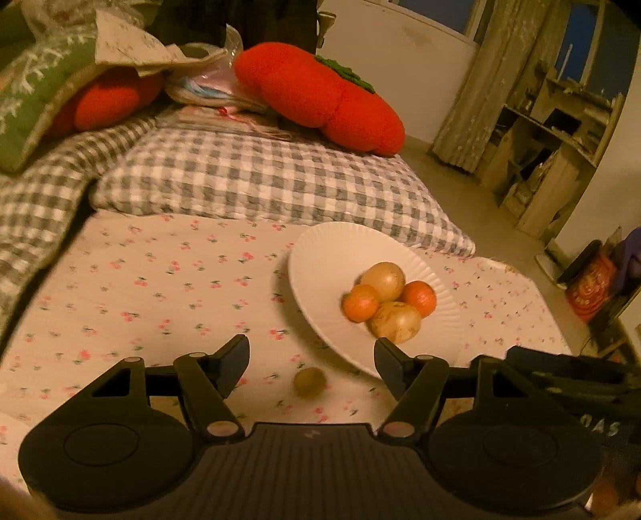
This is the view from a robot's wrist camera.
The Euclidean distance from the point at (138, 75) to the white ribbed plate located at (321, 264) measures 20 inches.
The depth of the white ribbed plate located at (321, 264) is 13 inches.
Relative to the camera, the point at (65, 285) sits at a depth of 10 inches.
From where the picture was taken, the small greenish fruit located at (309, 382) is about 10 inches away.
Along the camera's viewing axis, the point at (138, 75) is 16 inches out.
